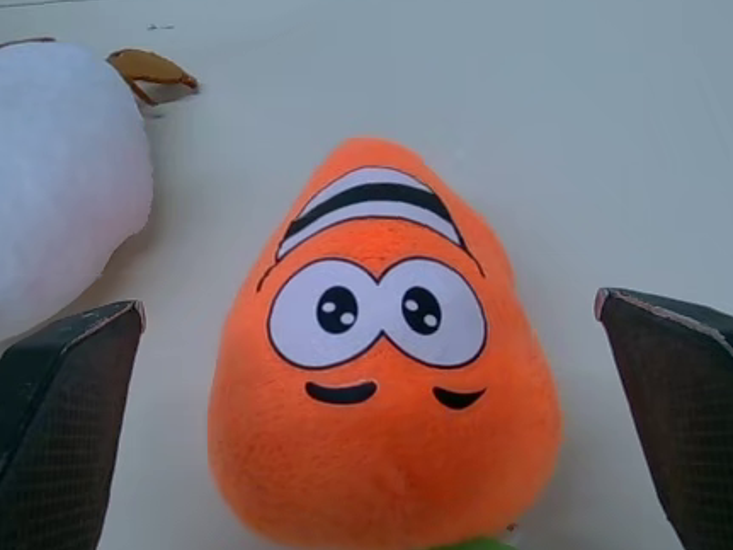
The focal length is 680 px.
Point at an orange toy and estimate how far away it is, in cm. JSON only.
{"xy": [386, 418], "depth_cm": 10.5}
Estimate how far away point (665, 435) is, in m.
0.086
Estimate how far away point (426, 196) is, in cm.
14.0
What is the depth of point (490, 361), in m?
0.114
